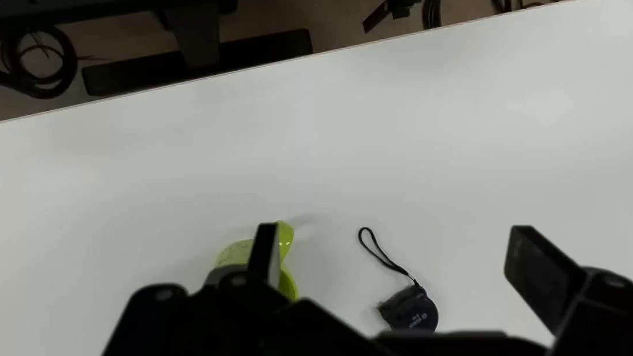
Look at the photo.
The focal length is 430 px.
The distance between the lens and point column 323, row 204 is 51.8 cm.
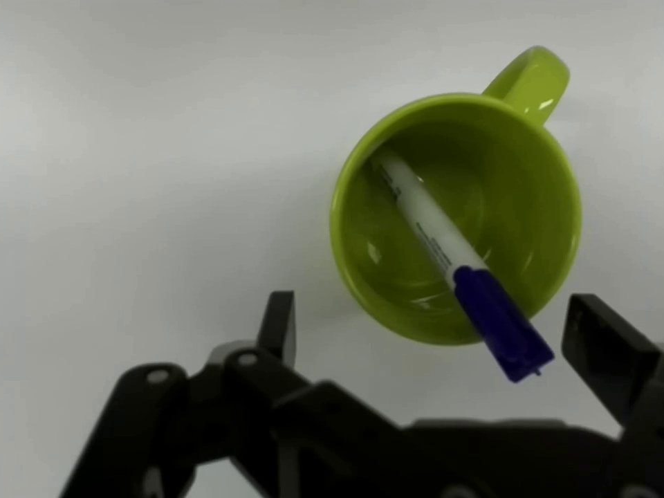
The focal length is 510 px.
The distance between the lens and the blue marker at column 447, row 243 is 18.8 cm.
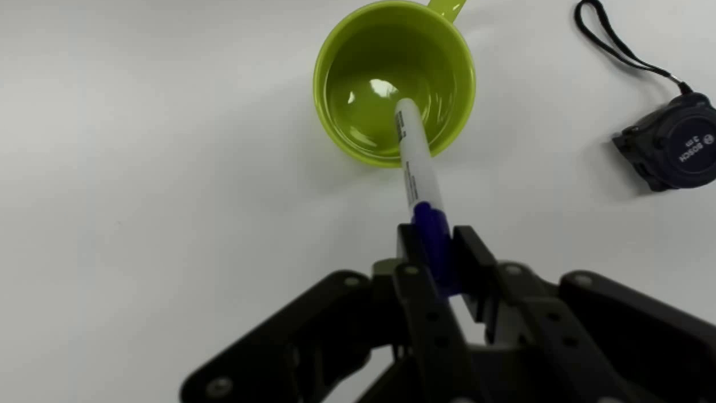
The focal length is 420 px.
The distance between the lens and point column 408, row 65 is 28.7 cm.
